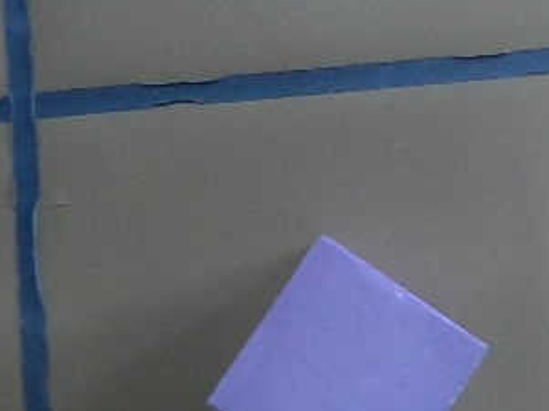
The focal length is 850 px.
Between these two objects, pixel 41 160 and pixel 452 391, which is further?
pixel 41 160

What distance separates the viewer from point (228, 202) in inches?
12.29

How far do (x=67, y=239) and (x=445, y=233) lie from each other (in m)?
0.138

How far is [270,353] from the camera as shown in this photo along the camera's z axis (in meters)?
0.248

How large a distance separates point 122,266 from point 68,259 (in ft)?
0.064

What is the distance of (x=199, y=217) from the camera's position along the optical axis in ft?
1.024

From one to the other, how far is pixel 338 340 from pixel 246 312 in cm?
6.8

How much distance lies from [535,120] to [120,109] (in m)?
0.153

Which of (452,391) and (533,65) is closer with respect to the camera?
(452,391)

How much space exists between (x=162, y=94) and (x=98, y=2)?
0.137 feet

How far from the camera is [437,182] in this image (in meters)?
0.310

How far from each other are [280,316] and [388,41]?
0.398 ft

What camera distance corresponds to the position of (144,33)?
1.043ft

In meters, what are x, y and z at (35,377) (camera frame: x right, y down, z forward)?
(-0.086, 0.062, 0.310)

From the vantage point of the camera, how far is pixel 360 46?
315 millimetres

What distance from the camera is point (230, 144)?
31.4cm

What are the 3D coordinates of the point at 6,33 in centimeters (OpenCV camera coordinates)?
(-9.9, -6.3, 32.0)

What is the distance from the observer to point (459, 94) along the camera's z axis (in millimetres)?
312

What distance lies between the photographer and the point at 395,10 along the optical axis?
0.315m

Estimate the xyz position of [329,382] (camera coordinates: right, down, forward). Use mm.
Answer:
(16, 52, 246)
